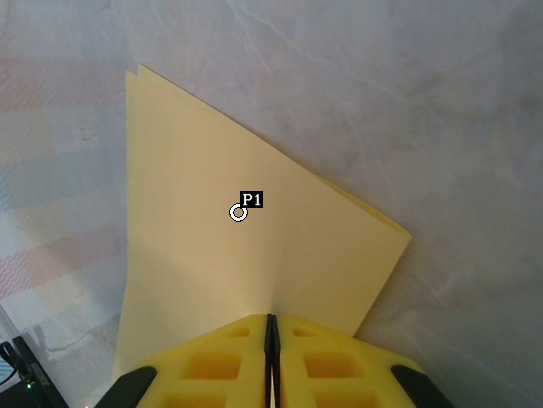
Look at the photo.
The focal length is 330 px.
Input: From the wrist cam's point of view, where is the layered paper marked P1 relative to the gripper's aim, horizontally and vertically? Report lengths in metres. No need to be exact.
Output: 0.01 m to the left, 0.03 m up
